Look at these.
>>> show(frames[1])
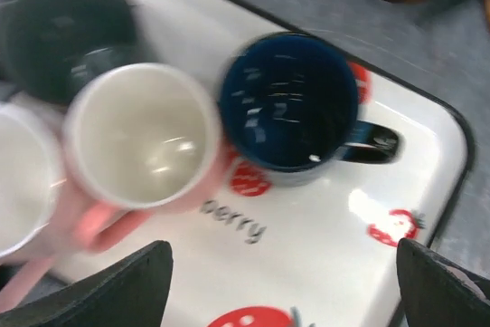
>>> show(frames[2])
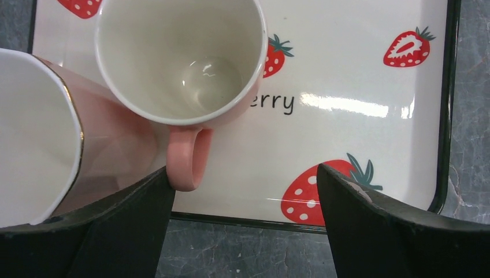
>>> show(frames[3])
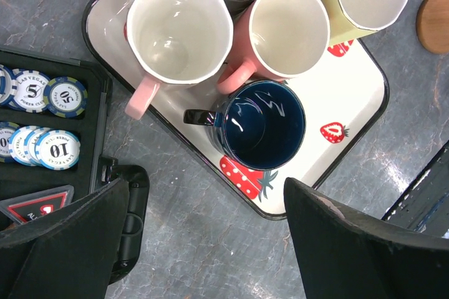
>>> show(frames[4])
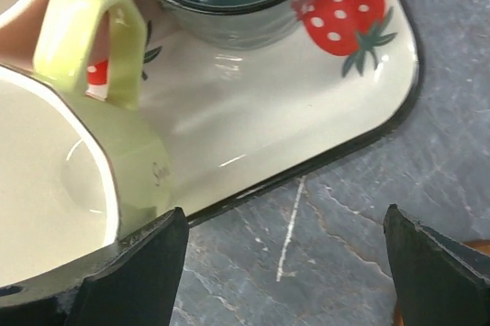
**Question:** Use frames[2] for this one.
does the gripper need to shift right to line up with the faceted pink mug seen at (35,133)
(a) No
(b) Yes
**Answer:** a

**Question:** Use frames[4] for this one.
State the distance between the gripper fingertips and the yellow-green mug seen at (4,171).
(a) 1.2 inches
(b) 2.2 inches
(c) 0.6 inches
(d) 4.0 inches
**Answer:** d

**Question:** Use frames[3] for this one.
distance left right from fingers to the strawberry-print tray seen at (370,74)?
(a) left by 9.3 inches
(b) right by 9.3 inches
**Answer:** b

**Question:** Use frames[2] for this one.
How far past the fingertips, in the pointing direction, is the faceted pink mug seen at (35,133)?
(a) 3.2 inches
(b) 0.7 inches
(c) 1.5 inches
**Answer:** b

